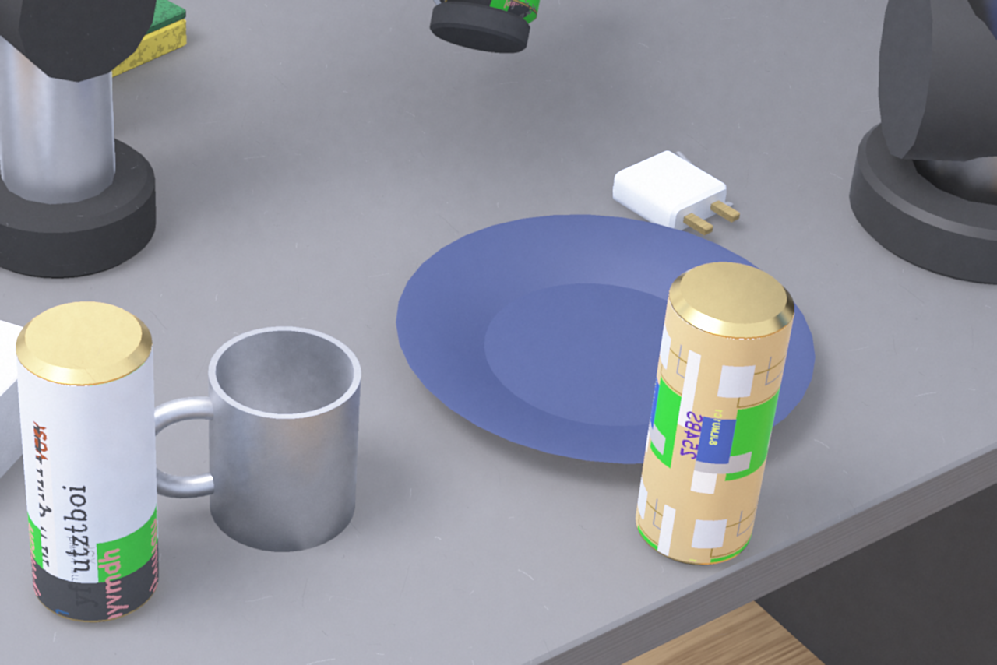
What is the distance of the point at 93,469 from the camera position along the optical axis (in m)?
0.83

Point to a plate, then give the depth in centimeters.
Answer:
(561, 330), 107.4 centimeters

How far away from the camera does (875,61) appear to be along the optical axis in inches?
52.91

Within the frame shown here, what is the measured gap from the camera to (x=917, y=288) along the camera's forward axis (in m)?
1.14

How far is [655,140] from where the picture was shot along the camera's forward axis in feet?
4.08

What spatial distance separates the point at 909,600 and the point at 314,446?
3.513 feet

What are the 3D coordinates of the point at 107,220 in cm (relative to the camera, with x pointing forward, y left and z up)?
(107.4, 19.9, 5.7)

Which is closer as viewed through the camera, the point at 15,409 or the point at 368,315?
the point at 15,409

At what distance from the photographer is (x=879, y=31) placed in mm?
1378

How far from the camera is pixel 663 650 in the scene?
1986mm

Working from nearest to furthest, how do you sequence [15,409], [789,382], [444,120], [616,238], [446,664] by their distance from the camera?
[446,664], [15,409], [789,382], [616,238], [444,120]

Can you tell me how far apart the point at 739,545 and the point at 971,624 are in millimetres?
920

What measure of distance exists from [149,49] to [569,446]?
1.435 ft

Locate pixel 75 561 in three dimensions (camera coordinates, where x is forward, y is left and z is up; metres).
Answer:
(0.861, 0.173, -0.094)

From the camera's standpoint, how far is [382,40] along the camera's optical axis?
131.8 centimetres

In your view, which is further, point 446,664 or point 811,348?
point 811,348

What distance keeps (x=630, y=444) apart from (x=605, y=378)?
2.48 inches

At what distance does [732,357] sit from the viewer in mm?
870
